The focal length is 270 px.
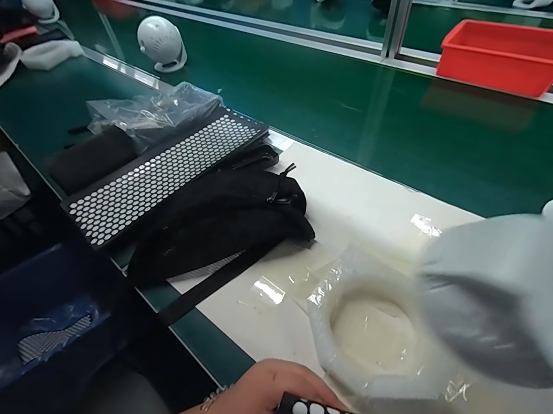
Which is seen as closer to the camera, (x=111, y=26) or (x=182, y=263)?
(x=182, y=263)

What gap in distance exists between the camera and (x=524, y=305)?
139 millimetres

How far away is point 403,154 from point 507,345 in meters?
0.93

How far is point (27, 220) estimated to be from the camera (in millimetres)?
1297

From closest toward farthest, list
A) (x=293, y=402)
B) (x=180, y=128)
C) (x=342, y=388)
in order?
1. (x=293, y=402)
2. (x=342, y=388)
3. (x=180, y=128)

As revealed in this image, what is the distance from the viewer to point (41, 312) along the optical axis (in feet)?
3.46

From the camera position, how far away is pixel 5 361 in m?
0.99

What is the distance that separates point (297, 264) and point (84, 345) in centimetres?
85.1

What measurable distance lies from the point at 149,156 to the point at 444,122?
90.8 cm

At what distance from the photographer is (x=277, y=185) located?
395 millimetres

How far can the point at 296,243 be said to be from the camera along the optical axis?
393 mm

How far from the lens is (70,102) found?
1.09 metres

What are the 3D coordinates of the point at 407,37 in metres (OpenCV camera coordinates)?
(0.623, -0.808, 1.268)

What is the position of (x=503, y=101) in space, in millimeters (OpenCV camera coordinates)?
(658, -305, 775)

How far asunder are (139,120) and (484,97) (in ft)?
3.13

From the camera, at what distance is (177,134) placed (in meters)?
0.54

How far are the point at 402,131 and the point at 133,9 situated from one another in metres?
1.55

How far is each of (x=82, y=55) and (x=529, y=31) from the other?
1.29 metres

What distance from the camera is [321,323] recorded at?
0.964 ft

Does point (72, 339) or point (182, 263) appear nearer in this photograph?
point (182, 263)

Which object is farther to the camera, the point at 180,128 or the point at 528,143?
the point at 528,143

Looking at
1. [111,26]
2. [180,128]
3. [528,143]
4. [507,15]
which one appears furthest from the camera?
[111,26]

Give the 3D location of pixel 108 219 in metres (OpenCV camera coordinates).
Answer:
(-0.269, 0.021, 0.428)
